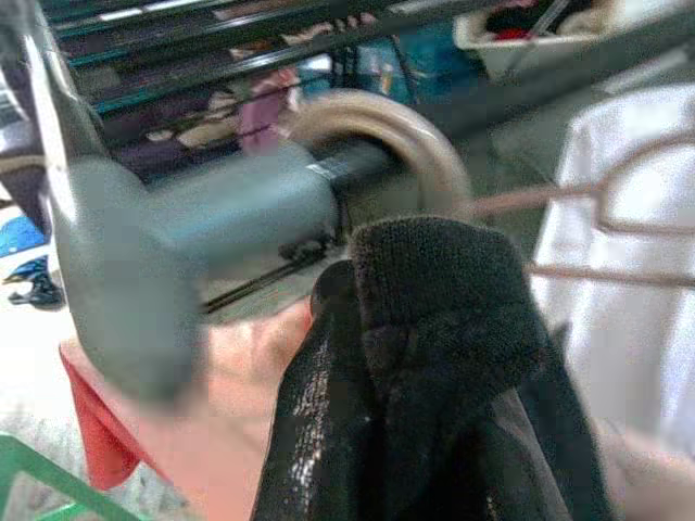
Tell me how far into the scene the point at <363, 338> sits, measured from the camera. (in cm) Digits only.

6.2

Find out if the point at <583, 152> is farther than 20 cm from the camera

Yes

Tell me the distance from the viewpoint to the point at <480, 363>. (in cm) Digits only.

5.8

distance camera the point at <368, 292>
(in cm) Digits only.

6.0

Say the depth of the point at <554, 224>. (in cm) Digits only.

46.9

